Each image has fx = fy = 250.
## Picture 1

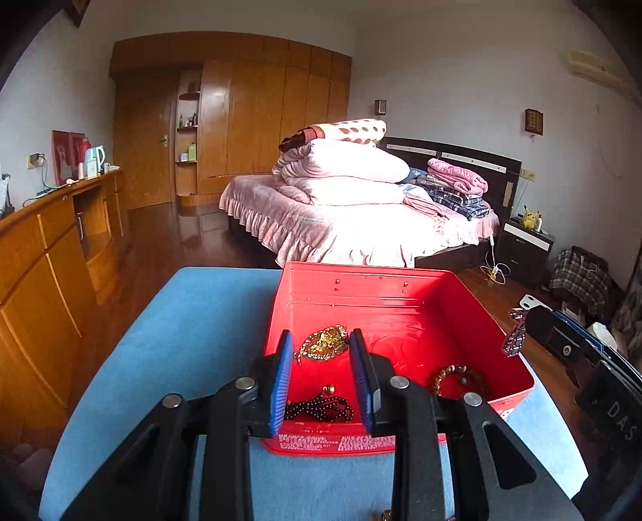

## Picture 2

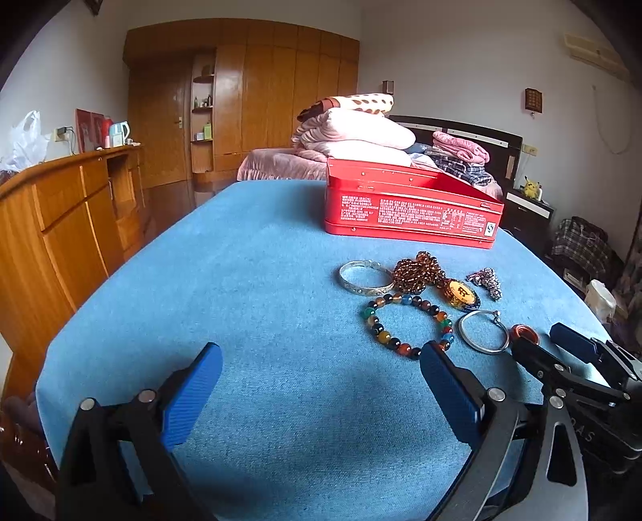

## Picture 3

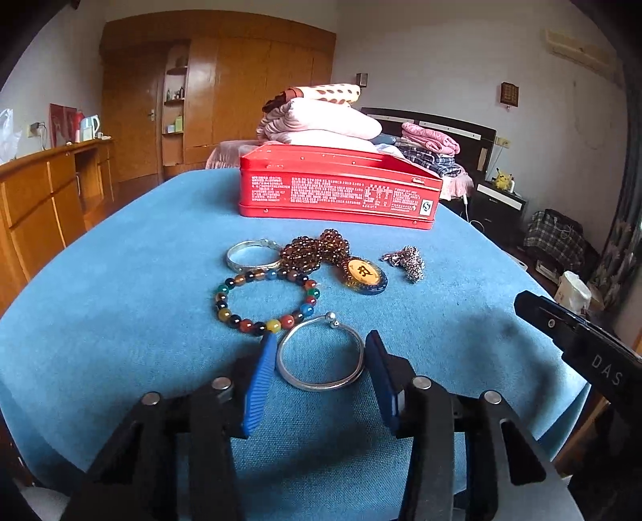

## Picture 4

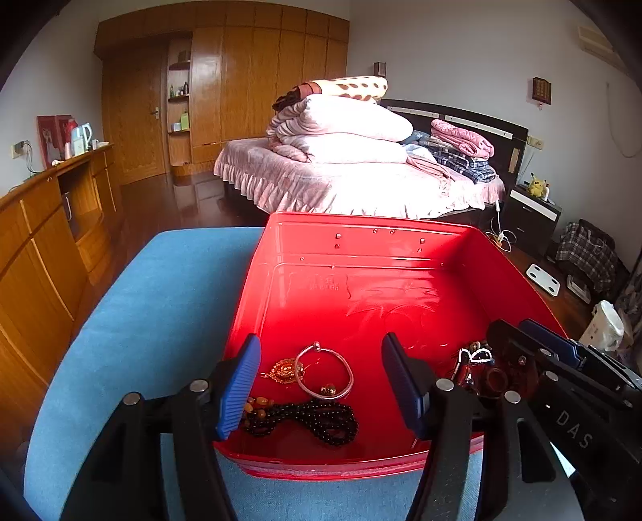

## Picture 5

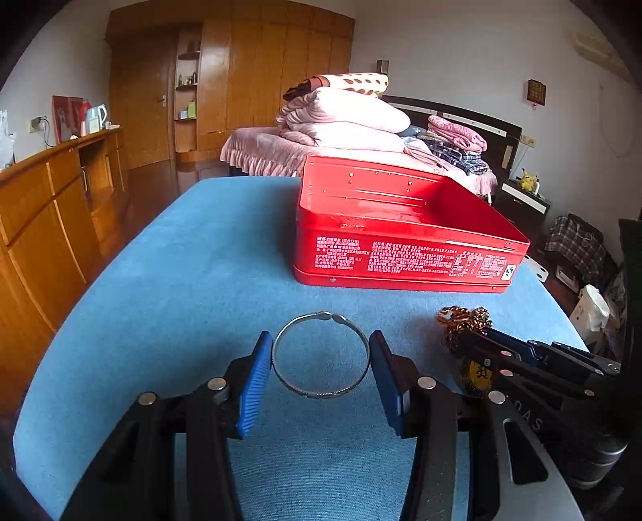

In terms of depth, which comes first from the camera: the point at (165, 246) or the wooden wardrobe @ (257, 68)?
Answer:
The point at (165, 246)
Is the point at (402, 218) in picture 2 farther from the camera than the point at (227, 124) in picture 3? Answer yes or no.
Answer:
No
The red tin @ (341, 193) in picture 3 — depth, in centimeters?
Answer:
26.2 centimeters
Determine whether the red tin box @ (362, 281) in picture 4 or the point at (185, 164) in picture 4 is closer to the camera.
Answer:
The red tin box @ (362, 281) in picture 4
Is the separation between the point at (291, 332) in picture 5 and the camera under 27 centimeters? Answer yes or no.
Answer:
Yes
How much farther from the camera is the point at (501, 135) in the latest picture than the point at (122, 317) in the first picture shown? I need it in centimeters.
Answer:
67.3 centimeters
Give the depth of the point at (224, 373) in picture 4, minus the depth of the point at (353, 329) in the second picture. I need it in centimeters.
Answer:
-7.6 centimeters
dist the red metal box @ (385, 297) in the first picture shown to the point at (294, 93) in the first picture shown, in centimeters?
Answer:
363.2 centimeters
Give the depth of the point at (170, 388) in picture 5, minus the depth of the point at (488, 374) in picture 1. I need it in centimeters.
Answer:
-10.0 centimeters
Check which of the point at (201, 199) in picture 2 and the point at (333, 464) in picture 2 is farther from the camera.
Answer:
The point at (201, 199) in picture 2
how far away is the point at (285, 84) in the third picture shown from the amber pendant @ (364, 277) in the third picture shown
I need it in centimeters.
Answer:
393.5 centimeters
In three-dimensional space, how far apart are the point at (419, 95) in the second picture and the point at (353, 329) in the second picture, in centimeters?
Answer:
347.1 centimeters
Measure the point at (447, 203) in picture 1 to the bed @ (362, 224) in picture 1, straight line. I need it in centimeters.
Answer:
96.9 centimeters
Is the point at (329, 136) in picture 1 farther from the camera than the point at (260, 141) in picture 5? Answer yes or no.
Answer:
No
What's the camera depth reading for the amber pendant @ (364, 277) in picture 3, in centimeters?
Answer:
17.5 centimeters
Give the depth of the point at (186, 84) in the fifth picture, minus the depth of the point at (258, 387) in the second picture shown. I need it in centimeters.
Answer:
198.3 centimeters
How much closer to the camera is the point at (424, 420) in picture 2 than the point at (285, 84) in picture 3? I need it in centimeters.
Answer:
276.1 centimeters
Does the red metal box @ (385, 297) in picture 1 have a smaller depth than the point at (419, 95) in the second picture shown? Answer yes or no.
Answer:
Yes
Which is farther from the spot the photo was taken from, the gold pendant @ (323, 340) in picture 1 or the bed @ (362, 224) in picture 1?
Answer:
The bed
